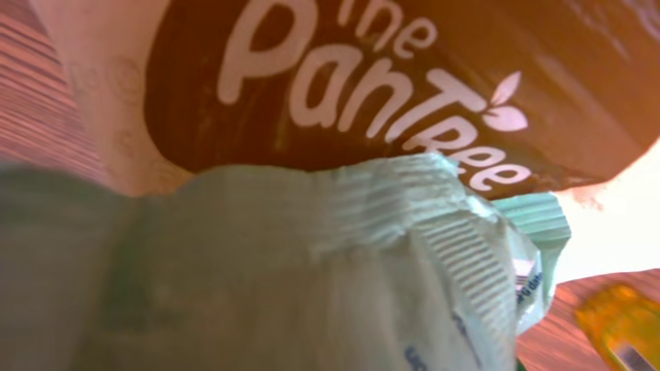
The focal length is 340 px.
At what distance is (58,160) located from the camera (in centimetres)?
20.9

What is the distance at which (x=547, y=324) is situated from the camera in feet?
1.042

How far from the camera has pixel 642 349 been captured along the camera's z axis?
0.254m

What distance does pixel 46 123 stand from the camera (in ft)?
0.646

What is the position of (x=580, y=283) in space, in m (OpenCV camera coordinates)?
(0.221, 0.087, 0.294)

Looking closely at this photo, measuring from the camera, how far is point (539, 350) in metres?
0.337

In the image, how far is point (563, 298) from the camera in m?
0.302

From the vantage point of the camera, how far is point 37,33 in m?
0.175

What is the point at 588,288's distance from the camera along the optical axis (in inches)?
11.72

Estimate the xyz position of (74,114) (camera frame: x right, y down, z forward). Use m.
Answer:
(-0.151, -0.042, 0.196)

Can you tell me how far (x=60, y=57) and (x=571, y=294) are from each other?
418 mm

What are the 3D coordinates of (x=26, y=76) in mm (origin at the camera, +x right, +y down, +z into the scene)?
(-169, -61, 184)

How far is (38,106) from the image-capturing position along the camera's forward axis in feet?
0.630
